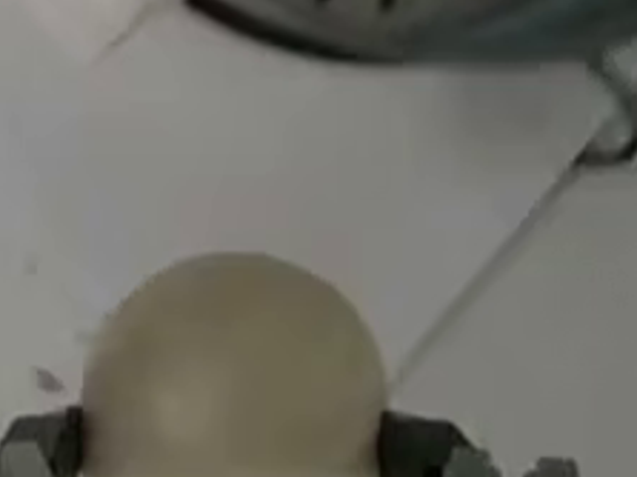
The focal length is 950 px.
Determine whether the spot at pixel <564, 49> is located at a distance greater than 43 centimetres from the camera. No
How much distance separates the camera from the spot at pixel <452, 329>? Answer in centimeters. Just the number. 54.7
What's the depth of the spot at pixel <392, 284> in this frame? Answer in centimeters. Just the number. 53.3
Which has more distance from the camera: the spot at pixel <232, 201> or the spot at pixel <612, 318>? spot at pixel <612, 318>
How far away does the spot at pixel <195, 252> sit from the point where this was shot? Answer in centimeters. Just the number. 48.6
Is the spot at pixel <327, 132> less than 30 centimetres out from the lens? No
